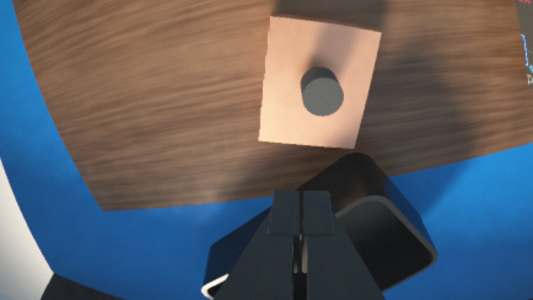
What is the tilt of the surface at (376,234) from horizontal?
0 deg
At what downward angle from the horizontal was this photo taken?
57 deg
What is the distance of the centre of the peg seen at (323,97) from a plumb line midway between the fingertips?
2 centimetres
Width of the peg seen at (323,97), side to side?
3 centimetres
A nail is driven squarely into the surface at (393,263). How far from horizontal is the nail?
0 deg
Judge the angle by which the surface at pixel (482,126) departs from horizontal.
0 deg
